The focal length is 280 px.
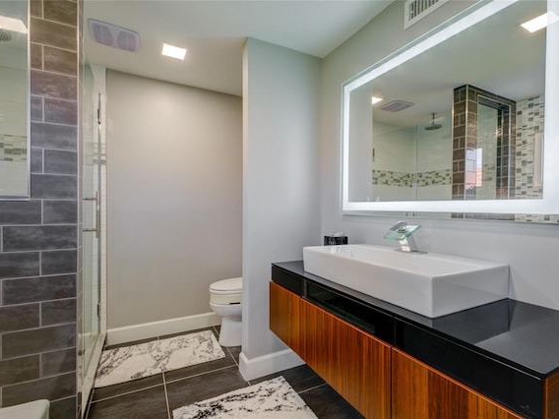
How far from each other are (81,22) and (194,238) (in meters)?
1.83

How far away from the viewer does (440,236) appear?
4.73ft

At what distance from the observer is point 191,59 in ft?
7.53

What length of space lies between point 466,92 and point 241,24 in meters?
1.42

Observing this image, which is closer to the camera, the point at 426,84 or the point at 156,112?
the point at 426,84

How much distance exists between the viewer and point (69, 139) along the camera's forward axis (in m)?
1.50

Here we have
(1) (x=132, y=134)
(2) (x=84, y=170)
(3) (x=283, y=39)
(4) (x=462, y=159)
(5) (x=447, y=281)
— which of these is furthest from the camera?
(1) (x=132, y=134)

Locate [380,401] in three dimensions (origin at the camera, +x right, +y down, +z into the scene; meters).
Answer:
(0.38, 0.72, 1.04)

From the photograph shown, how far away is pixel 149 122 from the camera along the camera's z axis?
2.62m

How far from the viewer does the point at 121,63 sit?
2.37 m

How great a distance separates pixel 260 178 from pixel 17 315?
4.89 ft

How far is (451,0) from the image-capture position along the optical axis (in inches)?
53.9

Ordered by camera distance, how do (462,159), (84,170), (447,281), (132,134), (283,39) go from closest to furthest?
1. (447,281)
2. (462,159)
3. (84,170)
4. (283,39)
5. (132,134)

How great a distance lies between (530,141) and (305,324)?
4.32 feet

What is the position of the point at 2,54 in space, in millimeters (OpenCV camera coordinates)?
(-1367, -766, 1436)

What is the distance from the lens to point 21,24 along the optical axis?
4.71ft

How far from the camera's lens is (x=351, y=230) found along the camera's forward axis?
78.9 inches

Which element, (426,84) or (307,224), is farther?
(307,224)

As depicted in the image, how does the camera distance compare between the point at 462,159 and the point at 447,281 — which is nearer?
the point at 447,281

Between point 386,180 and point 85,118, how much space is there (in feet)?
6.27

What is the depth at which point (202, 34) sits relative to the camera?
77.8 inches

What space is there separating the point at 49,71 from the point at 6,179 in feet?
1.90

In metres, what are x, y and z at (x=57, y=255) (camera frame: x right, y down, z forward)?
(-1.14, 0.23, 1.48)
